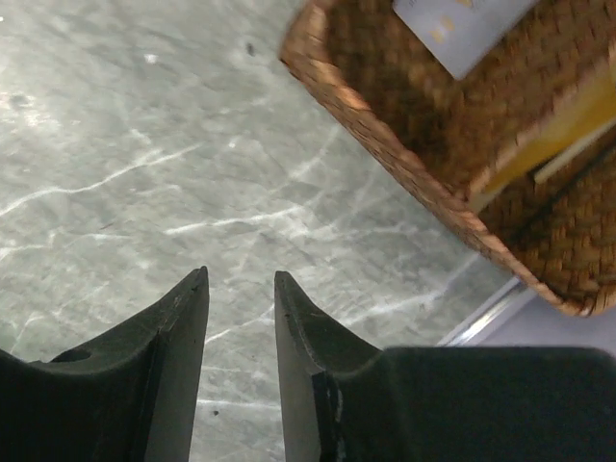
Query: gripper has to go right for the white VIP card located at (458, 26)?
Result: yes
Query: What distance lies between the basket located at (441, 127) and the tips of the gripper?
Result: about 150 millimetres
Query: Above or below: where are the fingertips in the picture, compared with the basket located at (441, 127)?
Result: below
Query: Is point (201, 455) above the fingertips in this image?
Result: no
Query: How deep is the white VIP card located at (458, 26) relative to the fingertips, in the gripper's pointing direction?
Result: about 139 millimetres
